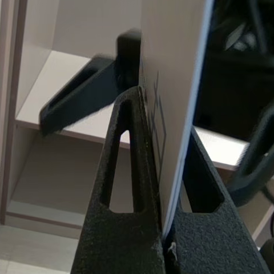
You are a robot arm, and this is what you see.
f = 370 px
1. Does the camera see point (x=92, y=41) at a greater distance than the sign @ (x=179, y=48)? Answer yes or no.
yes
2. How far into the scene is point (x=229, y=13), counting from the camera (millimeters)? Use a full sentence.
Looking through the camera, point (x=229, y=13) is about 233 mm away.
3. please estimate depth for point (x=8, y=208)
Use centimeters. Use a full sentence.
Point (x=8, y=208) lies at roughly 109.6 cm from the camera.
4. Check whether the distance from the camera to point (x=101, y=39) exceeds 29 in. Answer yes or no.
yes
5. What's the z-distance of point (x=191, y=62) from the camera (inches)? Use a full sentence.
Point (x=191, y=62) is at a depth of 2.7 in.
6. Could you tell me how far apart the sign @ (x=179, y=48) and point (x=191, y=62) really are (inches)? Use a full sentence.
Going straight from the sign @ (x=179, y=48) to point (x=191, y=62) covers 0.5 in.
